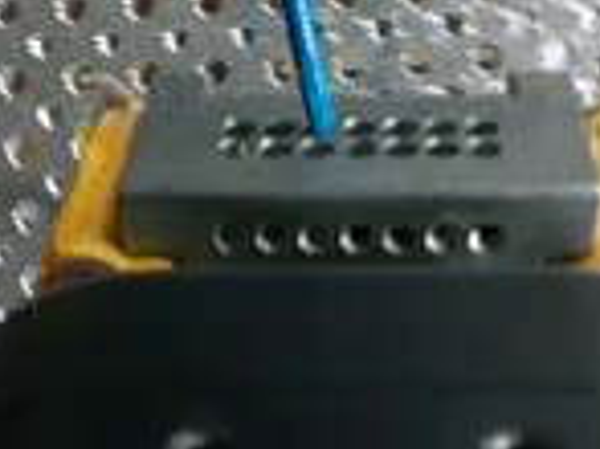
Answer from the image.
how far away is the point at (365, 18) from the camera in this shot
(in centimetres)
35.8 centimetres.

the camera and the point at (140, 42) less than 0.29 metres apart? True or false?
False.

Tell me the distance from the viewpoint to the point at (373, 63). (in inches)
14.2 inches.

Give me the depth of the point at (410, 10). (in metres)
0.357 metres.

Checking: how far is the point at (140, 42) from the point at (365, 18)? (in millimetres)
66 millimetres.

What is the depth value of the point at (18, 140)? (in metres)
0.372 metres.

